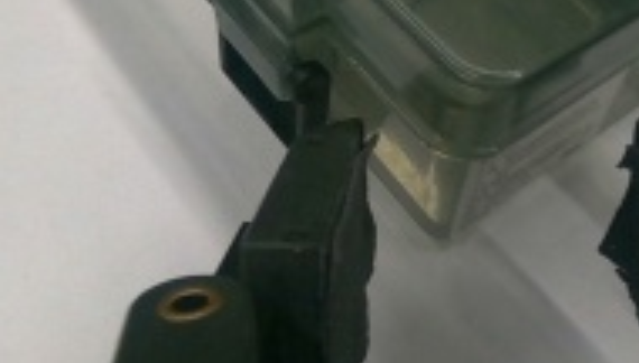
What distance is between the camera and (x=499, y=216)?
12.9 centimetres

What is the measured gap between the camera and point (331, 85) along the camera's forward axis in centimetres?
10.8

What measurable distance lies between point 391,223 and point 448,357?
0.082 ft

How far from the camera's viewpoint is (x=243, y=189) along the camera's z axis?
5.27 inches

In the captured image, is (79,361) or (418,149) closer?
(418,149)

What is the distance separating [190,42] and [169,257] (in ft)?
0.151

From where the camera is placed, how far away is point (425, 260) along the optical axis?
0.126m

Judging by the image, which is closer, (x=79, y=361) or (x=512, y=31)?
(x=512, y=31)

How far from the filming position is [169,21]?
15.3cm

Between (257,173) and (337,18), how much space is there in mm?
42

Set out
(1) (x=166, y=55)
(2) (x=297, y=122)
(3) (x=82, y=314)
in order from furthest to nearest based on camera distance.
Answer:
1. (1) (x=166, y=55)
2. (3) (x=82, y=314)
3. (2) (x=297, y=122)

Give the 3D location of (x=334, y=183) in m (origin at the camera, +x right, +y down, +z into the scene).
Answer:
(0.002, 0.000, 0.082)

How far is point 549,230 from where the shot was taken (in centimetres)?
12.7

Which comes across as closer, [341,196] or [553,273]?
[341,196]

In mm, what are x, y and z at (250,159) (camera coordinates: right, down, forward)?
(-12, -4, 137)

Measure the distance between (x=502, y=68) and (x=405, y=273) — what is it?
49 mm

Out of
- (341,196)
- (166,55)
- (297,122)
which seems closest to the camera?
(341,196)

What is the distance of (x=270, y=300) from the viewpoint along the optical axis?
73 millimetres

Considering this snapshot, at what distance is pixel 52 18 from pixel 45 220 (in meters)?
0.046

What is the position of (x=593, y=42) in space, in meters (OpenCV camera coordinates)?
(0.035, -0.018, 0.089)

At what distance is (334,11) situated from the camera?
0.101 m

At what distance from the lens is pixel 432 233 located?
12.5 centimetres

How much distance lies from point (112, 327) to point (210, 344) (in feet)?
0.209
